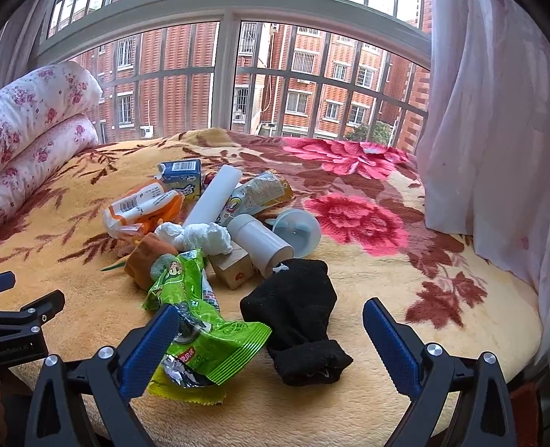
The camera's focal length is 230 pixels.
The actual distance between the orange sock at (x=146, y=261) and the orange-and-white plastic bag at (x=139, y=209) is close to nine centimetres.
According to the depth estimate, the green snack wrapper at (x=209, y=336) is twelve centimetres from the camera.
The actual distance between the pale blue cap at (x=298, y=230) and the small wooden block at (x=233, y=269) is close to ten centimetres.
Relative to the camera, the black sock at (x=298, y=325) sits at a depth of sixteen centimetres.
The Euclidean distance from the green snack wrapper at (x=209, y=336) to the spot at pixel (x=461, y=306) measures thirty-two centimetres.
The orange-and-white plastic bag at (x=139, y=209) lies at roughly twenty-five centimetres from the camera.
